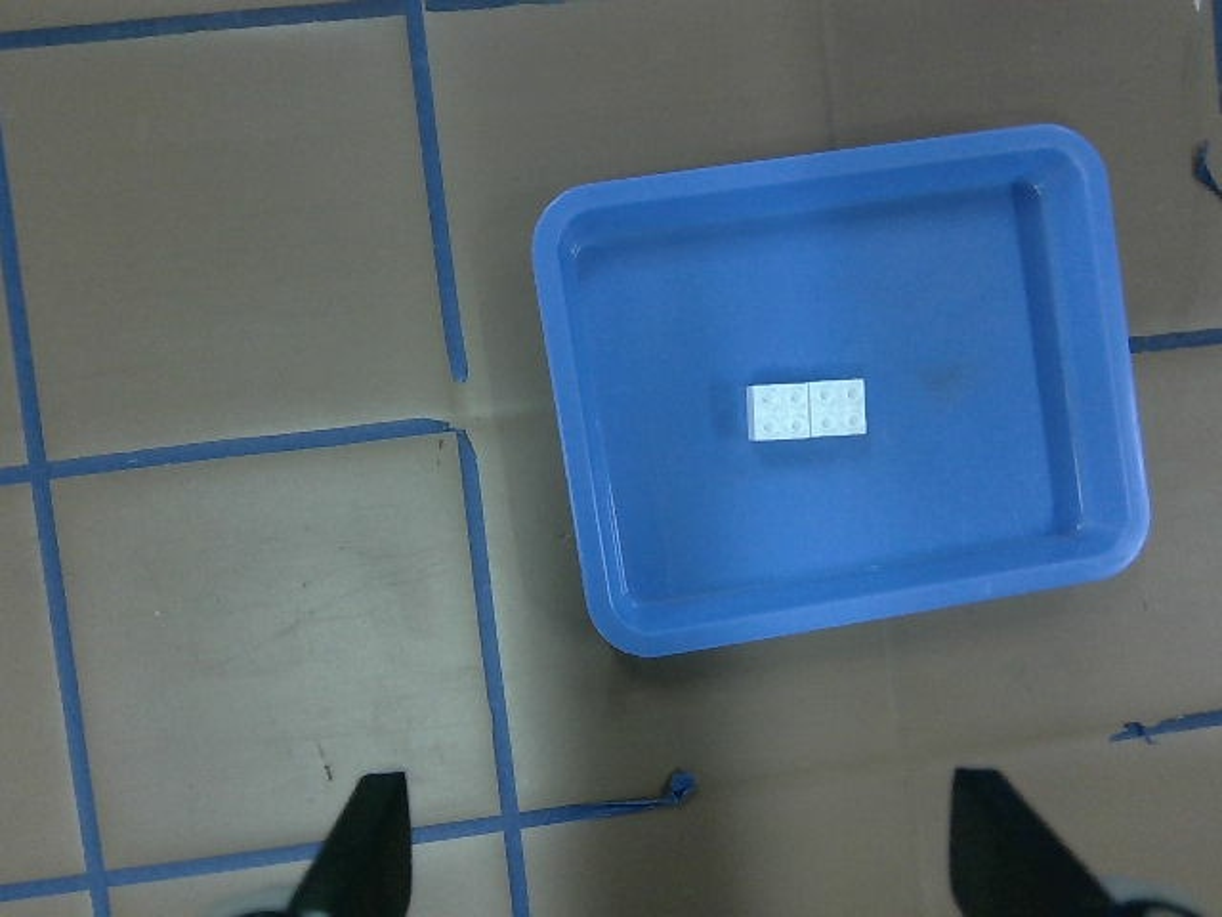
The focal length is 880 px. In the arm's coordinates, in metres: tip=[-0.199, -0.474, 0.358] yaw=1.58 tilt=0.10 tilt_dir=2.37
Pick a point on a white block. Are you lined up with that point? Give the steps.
White block: at (778, 409)
Where the gripper would land: (597, 544)
Offset right in the picture: about 0.106 m
Offset up in the picture: about 0.075 m
Picture right, in the arm's axes = (cos(yaw), sin(yaw)) = (cos(1.58), sin(1.58)) = (-0.009, 1.000)
Picture up, in the arm's axes = (-sin(yaw), cos(yaw)) = (-1.000, -0.009)
Move = offset right * picture right + offset up * picture up = 0.106 * (-0.009, 1.000) + 0.075 * (-1.000, -0.009) = (-0.076, 0.105) m
Target = tip + move = (-0.199, -0.474) + (-0.076, 0.105) = (-0.275, -0.369) m
Length of the move = sqrt((-0.076)^2 + 0.105^2) = 0.130 m
Lined up (within 0.02 m)? 0.130 >= 0.02, so no
